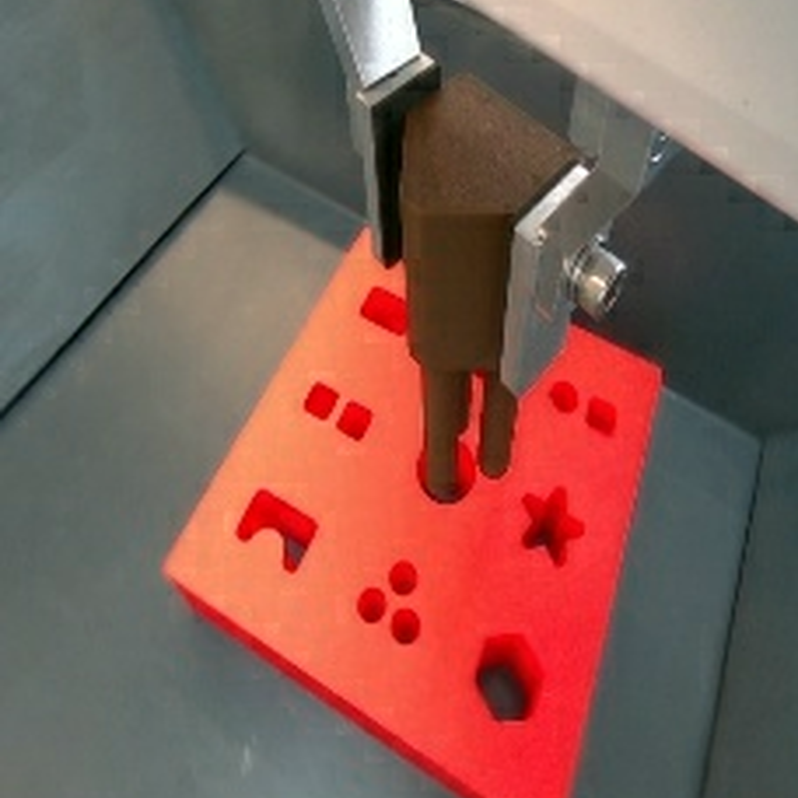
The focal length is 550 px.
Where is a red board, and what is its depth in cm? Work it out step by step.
Pixel: (316, 544)
Edges: (258, 409), (609, 614)
Span in the image = sqrt((609 - 258)^2 + (614 - 409)^2) = 406 px
Real span: about 22.7 cm
Depth = focal length * real span / span in the image = 550 * 22.7 / 406 = 30.8 cm
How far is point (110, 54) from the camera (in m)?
0.450
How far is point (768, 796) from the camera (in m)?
0.280
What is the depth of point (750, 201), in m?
0.337
